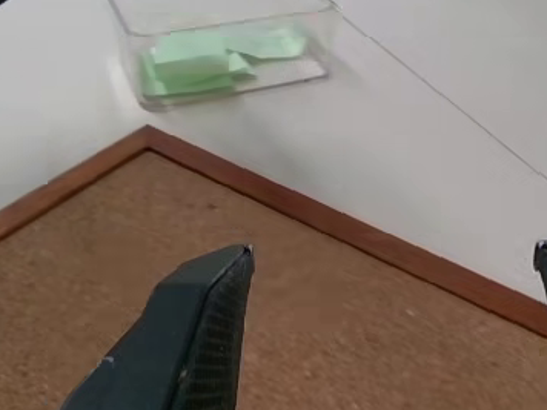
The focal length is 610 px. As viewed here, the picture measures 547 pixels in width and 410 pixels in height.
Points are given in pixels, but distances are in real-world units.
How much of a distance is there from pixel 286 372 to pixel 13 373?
4.14 inches

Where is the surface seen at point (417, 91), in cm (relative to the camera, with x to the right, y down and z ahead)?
(10.6, -8.3, 43.4)

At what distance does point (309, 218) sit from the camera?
0.309 metres

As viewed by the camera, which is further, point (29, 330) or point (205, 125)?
point (205, 125)

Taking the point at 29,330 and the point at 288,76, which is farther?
the point at 288,76

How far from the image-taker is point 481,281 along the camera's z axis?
0.894ft

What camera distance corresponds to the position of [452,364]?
24.0 centimetres

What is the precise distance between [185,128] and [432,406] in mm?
239

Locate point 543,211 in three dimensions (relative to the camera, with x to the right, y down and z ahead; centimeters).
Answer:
(15.4, 0.4, 33.1)

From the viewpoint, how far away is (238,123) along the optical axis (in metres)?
0.397

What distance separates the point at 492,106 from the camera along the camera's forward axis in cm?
41.9

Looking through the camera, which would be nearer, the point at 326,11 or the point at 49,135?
the point at 49,135

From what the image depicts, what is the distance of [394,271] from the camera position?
281 millimetres

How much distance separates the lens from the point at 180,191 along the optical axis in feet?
1.084

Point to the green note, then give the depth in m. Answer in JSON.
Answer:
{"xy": [220, 60], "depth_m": 0.417}

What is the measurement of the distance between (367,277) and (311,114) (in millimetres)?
163

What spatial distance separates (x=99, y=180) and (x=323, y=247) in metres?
0.131

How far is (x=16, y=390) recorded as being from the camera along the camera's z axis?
0.770 ft
